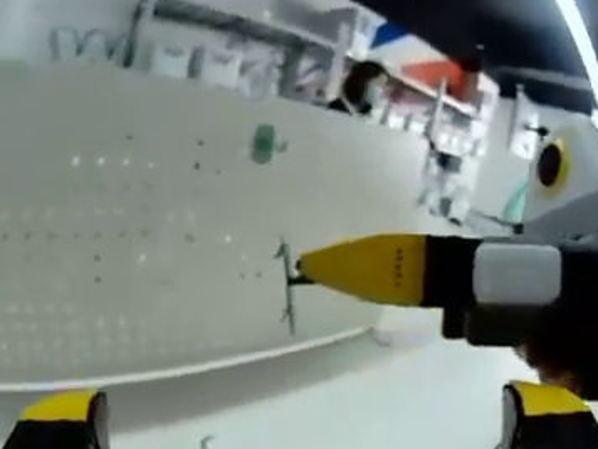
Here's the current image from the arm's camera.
From the camera's viewpoint, the closer of the pegboard at (94, 234) and the spot at (351, 396) is the pegboard at (94, 234).
The depth of the spot at (212, 111) is 13.8 in.
Comparing the spot at (57, 359) and the spot at (251, 308), the smaller distance from the camera belongs to the spot at (57, 359).
The spot at (365, 406) has a depth from the camera of 17.7 in.
The spot at (192, 47) sits 78.9 in from the camera.
The distance of the pegboard at (94, 234) from the spot at (57, 359) is about 6.6 in.
Looking through the camera, the spot at (299, 429) is about 15.3 in away.
Measured in 3D, the distance from the spot at (192, 47) to the spot at (251, 308) is 81.1 in.
